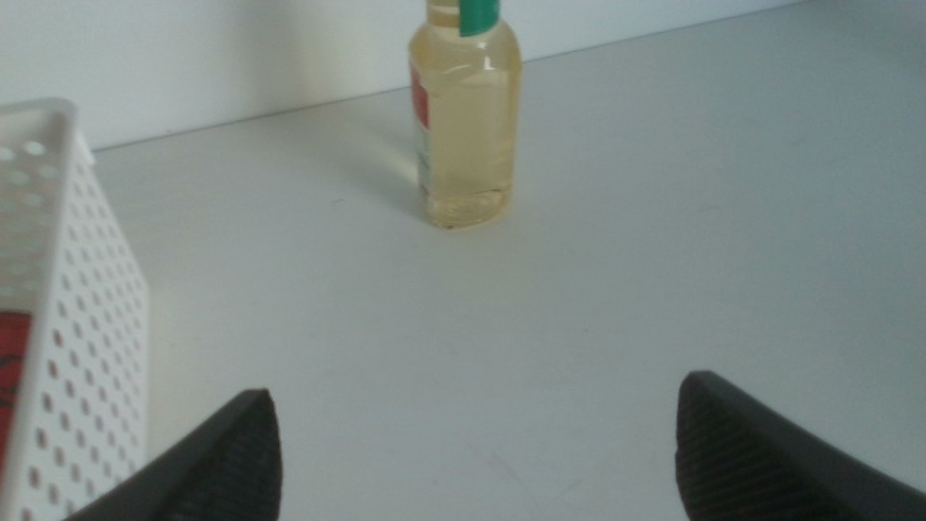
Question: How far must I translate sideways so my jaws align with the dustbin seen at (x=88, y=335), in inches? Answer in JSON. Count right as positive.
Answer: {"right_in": -6.9}

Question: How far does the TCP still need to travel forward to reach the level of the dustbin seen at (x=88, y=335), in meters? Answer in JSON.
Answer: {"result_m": 0.171}

